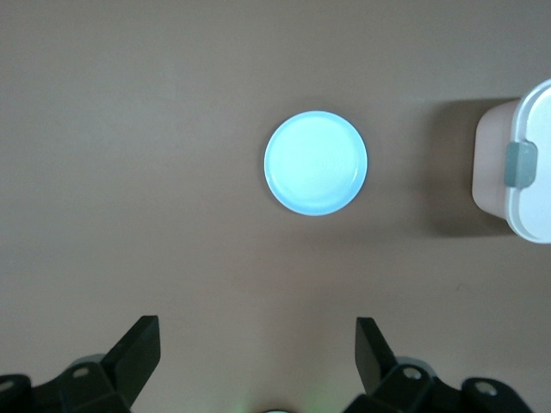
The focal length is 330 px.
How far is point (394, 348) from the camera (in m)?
0.693
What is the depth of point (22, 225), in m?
0.630
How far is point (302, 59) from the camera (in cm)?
58.5
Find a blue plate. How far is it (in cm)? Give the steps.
Location: (316, 154)
Edges: (315, 111), (315, 215)
Size in the image = 215 - 111 = 104 px
Physical size: about 18.7 cm
Distance from the camera = focal length * physical size / size in the image = 330 * 18.7 / 104 = 59.3 cm
